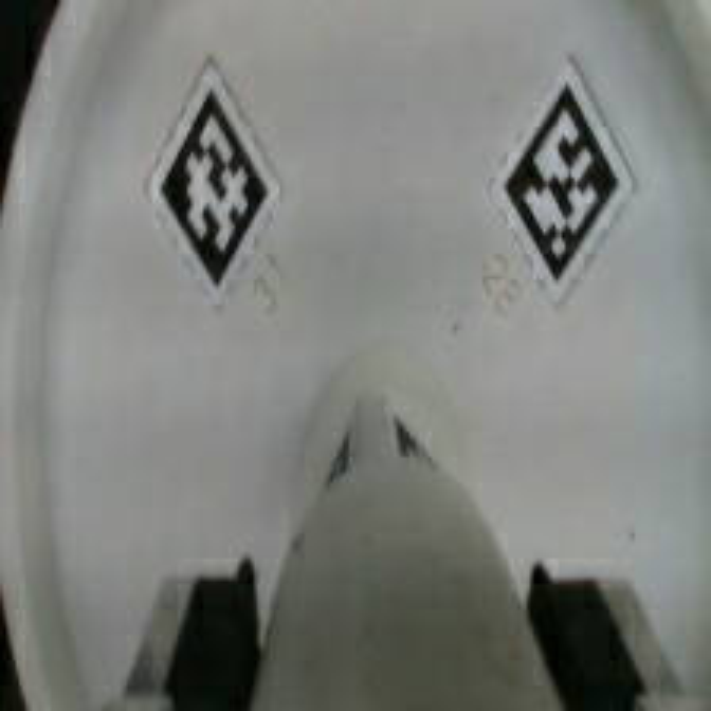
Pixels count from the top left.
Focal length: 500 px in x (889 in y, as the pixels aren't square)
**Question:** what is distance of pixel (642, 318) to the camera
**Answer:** about 5.6 in

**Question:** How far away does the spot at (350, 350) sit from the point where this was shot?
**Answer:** about 5.9 in

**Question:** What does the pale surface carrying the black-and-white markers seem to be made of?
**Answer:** Smooth, whitish plastic

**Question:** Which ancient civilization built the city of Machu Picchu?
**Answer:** The Inca civilization built Machu Picchu in the 15th century.

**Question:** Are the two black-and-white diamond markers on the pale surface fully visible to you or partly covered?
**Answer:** Fully visible

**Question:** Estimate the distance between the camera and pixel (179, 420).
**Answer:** about 6.1 in

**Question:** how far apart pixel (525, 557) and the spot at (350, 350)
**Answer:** about 2.5 in

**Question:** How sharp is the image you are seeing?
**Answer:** It is rather soft and blurry, with little fine detail.

